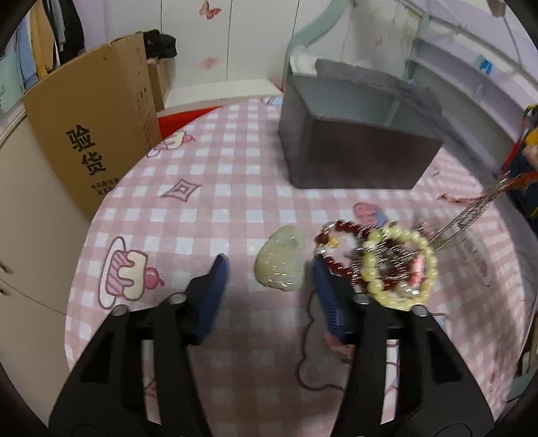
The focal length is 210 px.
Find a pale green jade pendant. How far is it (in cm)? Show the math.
Pixel: (280, 262)
Edges: (258, 253), (306, 260)
Apparent size = sqrt((306 - 258)**2 + (260 - 253)**2) = 49 px
True size ~ 3.1 cm
Depth = focal length * true size / apparent size = 210 * 3.1 / 49 = 13.3 cm
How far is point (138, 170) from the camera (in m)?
0.166
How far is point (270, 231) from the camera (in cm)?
14.3
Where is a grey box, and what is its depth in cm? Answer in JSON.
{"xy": [353, 134], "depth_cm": 12.8}
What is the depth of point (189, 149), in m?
0.188
